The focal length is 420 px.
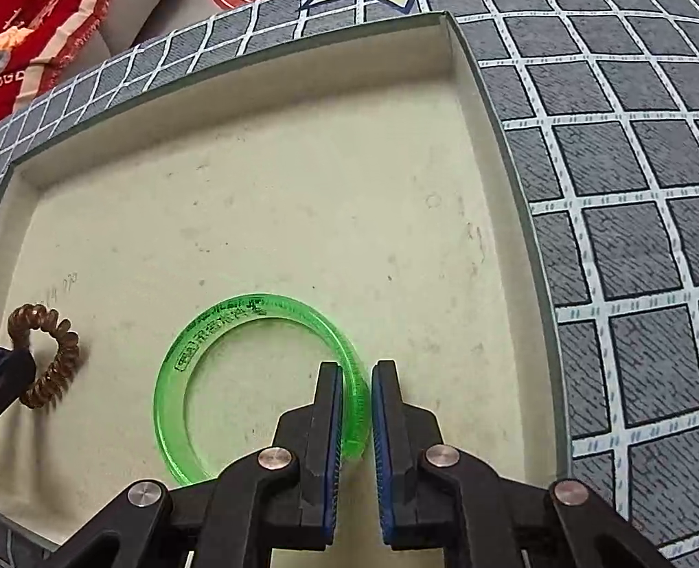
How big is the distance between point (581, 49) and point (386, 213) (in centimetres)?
14.1

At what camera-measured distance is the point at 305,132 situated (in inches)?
7.19

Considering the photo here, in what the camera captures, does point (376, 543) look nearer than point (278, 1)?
Yes

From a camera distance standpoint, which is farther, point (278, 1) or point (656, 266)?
point (278, 1)

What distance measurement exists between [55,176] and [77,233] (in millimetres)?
60

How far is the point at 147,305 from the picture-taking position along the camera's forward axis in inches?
6.61

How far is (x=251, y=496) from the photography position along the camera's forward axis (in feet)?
0.224

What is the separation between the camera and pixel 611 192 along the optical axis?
0.137 meters

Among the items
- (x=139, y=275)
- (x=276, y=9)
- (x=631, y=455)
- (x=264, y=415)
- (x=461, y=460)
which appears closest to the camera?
(x=461, y=460)

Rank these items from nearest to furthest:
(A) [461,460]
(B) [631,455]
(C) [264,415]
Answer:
1. (A) [461,460]
2. (B) [631,455]
3. (C) [264,415]

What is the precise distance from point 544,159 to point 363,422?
0.119m

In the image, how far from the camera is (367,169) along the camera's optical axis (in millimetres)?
166

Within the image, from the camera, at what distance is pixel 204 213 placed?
17.9 cm

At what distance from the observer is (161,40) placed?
0.914 ft

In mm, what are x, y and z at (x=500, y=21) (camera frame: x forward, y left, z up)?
(188, -83, 142)

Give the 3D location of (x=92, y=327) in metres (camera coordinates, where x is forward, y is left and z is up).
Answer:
(0.173, 0.121, -0.021)

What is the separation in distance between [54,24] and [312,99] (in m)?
1.304

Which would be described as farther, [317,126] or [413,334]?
[317,126]

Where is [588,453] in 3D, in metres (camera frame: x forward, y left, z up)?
(0.106, -0.072, -0.052)

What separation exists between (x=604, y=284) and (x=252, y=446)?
0.427ft

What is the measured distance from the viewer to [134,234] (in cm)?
18.8

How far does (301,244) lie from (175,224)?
6.7 cm

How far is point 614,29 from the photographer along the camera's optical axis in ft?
0.552
